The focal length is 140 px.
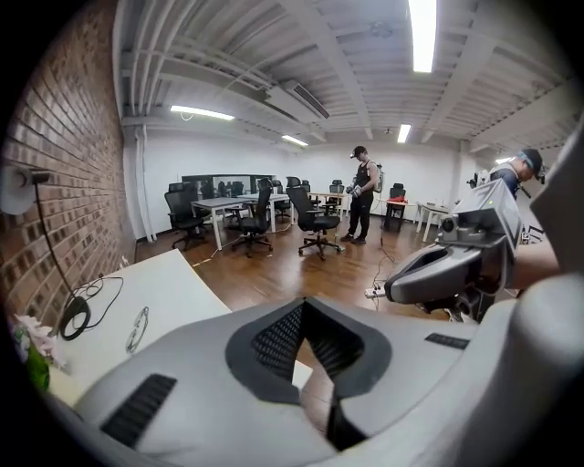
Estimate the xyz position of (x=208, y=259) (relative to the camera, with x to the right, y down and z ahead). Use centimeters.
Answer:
(-144.0, 48.3, 183.4)

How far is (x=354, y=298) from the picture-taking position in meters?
1.219

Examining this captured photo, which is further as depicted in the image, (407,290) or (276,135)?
(276,135)

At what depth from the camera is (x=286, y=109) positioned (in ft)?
8.252

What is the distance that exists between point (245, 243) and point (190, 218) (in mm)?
1257

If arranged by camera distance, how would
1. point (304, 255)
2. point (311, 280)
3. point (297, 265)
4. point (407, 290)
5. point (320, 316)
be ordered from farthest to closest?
point (304, 255) → point (297, 265) → point (311, 280) → point (407, 290) → point (320, 316)

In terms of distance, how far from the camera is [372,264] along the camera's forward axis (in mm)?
1763

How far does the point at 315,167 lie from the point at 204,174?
3.666 m

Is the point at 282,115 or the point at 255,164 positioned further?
the point at 255,164

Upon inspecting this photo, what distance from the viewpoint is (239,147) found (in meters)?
3.601

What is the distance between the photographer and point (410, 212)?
12.315 ft

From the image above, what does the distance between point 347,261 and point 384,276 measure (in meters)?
0.547

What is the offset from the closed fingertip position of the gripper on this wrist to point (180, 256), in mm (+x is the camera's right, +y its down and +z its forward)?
(-554, 75, 377)

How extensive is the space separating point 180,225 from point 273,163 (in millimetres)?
3802

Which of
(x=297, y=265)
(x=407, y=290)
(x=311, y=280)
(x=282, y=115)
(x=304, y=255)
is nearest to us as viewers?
(x=407, y=290)

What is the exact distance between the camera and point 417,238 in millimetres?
2606

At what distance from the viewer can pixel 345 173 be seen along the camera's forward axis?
4398 mm

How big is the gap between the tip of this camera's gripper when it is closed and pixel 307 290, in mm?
1377

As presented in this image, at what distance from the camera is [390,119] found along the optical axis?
2757 millimetres

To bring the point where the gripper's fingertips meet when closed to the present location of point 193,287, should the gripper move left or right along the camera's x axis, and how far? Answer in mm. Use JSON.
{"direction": "left", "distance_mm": 341}

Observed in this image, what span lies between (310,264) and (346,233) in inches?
53.08

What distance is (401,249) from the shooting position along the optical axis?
214.6 centimetres

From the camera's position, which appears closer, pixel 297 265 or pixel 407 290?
pixel 407 290

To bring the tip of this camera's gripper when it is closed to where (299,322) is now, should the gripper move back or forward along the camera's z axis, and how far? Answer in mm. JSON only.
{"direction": "back", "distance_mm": 20}

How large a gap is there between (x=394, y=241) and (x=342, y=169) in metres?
3.041

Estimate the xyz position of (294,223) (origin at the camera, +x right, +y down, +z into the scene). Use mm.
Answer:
(-217, -132, 3564)

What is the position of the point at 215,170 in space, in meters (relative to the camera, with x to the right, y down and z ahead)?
(-2.363, -1.580, 3.214)
